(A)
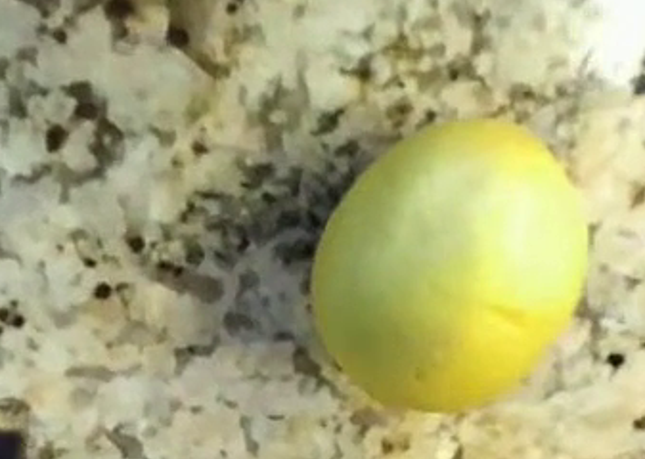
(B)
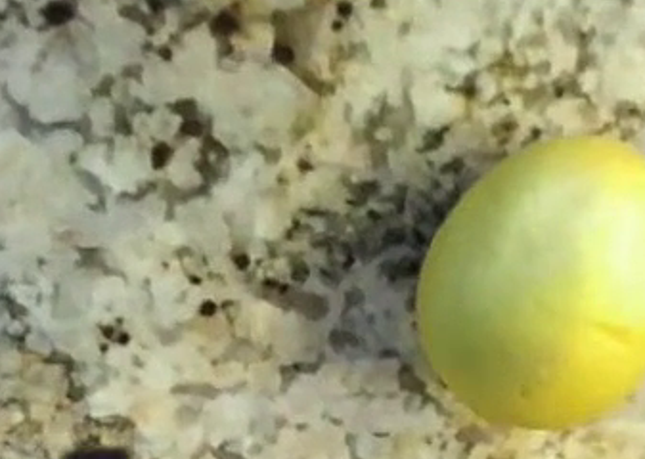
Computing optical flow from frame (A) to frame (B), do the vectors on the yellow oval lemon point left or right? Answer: Right
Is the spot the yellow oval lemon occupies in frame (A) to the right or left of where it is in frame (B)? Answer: Left
